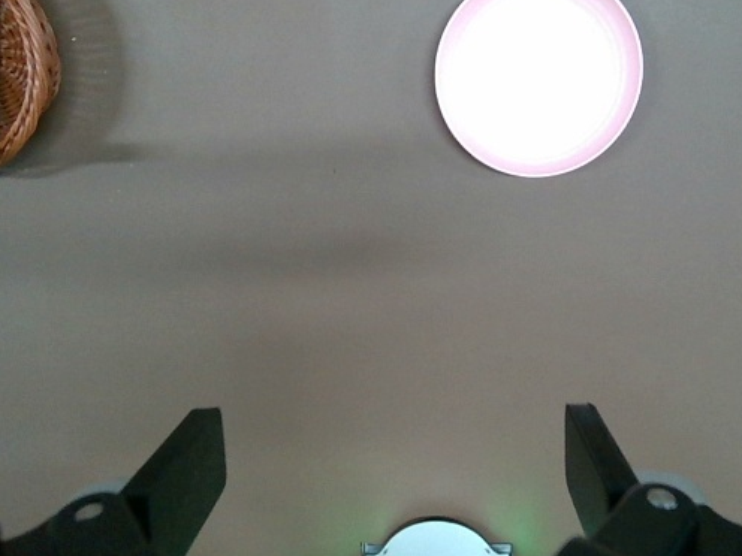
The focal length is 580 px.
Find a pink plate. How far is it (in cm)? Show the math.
Position in the image: (540, 48)
Edge pixels: (436, 71), (642, 71)
Size in pixels = 642 − 436 = 206 px
Physical size ≈ 19.8 cm
Depth = focal length × physical size ÷ size in pixels = 580 × 19.8 ÷ 206 = 55.7 cm
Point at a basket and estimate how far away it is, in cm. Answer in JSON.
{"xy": [26, 66], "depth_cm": 56.4}
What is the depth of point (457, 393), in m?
0.662
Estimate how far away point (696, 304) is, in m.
0.630
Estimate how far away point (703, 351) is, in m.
0.644
